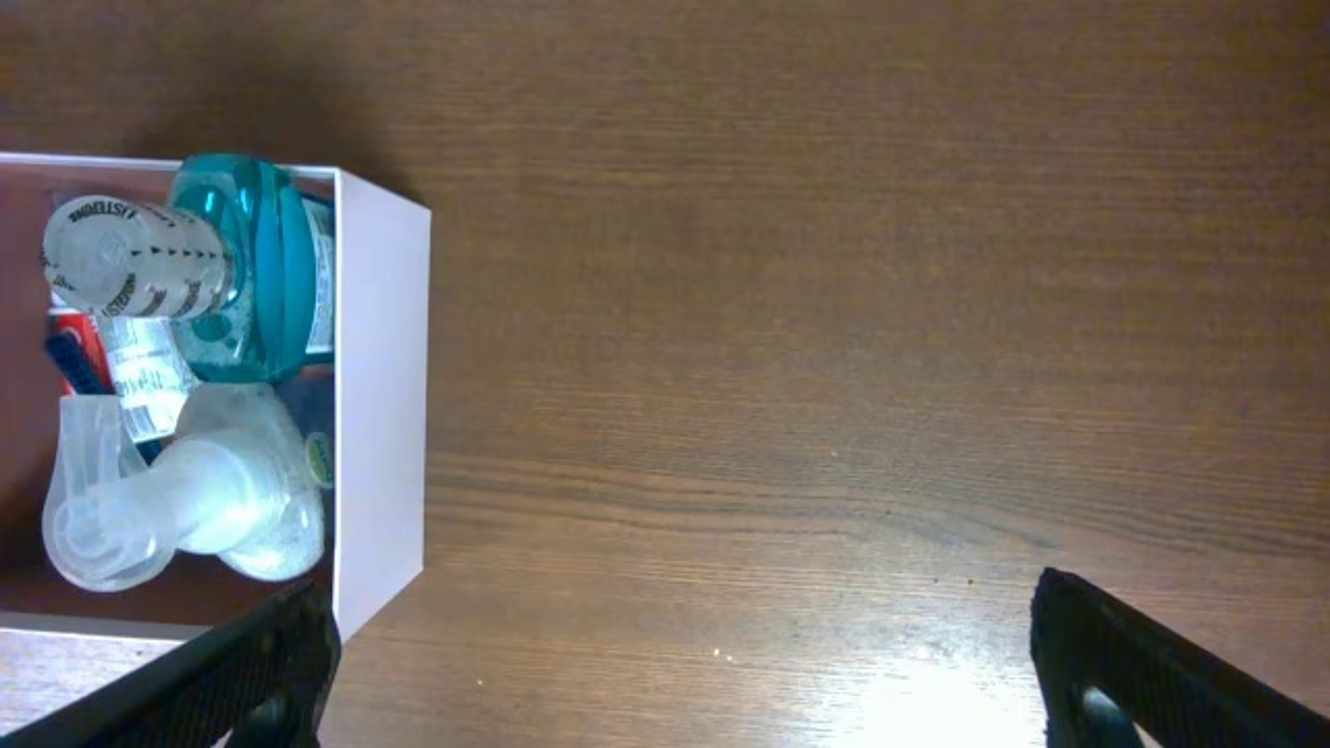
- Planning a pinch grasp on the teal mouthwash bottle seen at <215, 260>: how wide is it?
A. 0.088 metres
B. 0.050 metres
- A.
